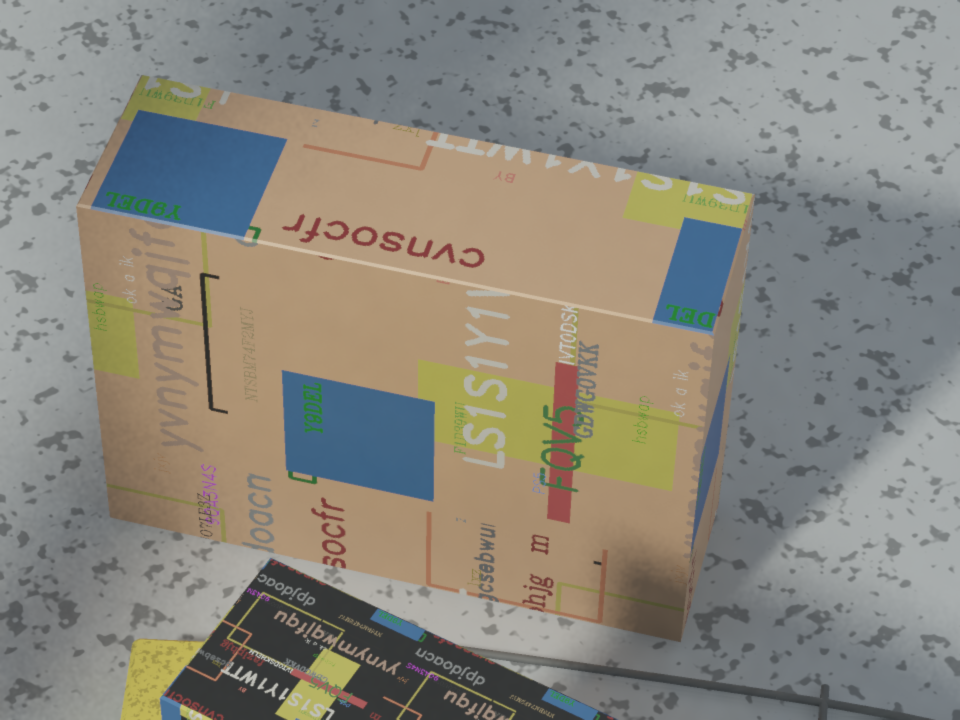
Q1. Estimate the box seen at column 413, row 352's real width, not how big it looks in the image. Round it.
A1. About 23cm.

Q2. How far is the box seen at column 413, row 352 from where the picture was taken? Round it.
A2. About 106cm.

